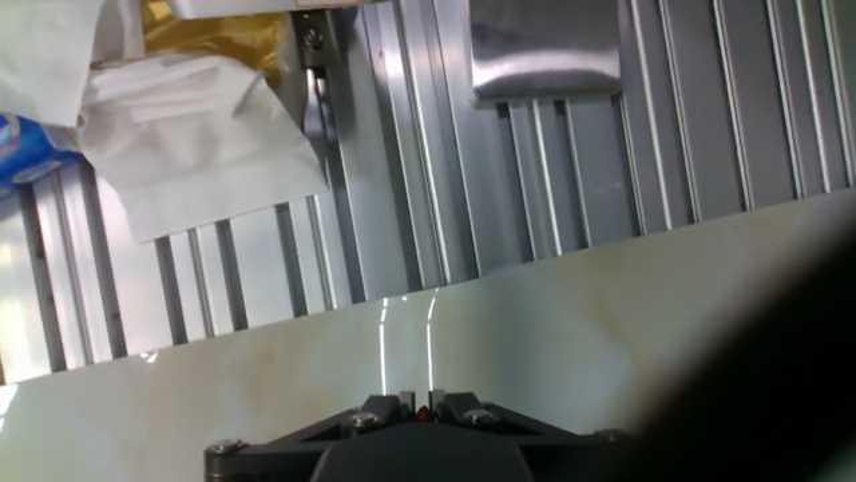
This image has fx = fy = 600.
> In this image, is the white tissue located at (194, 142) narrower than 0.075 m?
Nope.
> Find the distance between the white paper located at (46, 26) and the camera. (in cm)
33.3 cm.
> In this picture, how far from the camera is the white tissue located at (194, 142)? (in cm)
It's about 36.8 cm away.
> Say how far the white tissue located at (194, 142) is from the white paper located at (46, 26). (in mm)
That's roughly 96 mm.
